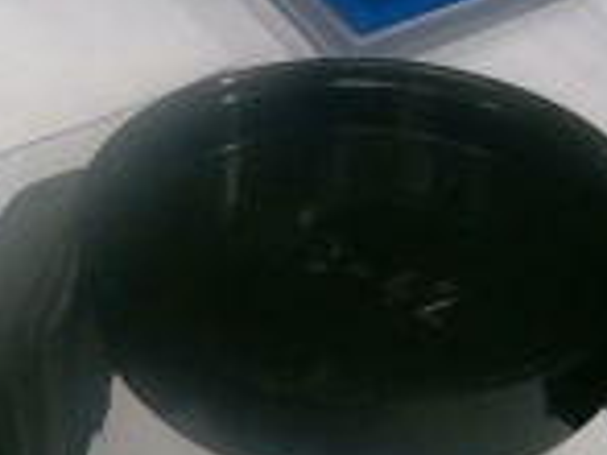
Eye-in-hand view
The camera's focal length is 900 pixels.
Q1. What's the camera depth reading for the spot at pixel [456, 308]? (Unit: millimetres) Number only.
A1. 85

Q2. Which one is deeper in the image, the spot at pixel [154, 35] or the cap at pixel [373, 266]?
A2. spot at pixel [154, 35]

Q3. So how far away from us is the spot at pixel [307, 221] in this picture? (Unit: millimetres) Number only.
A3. 94

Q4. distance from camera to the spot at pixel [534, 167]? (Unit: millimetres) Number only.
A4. 94

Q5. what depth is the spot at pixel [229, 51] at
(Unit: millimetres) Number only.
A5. 222

